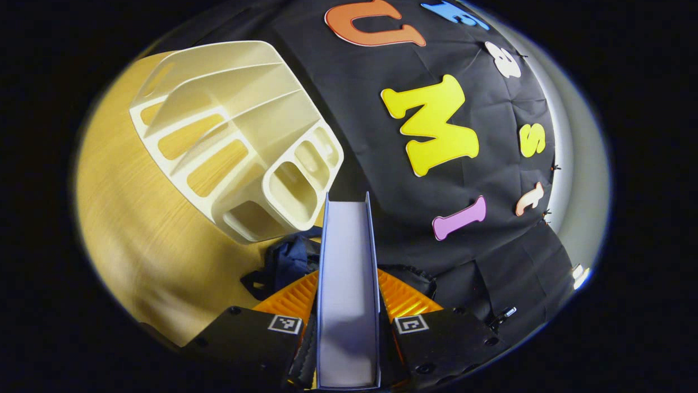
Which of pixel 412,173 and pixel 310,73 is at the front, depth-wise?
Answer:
Looks like pixel 310,73.
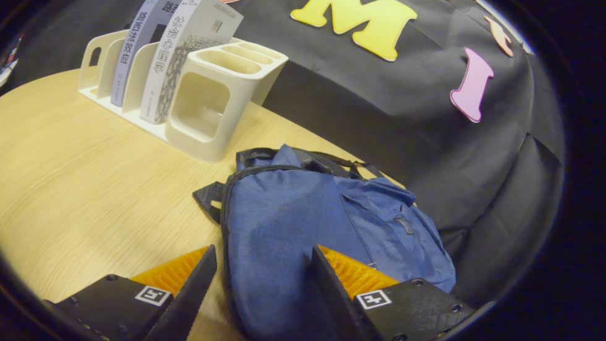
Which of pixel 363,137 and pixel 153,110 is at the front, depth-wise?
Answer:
Looks like pixel 153,110.
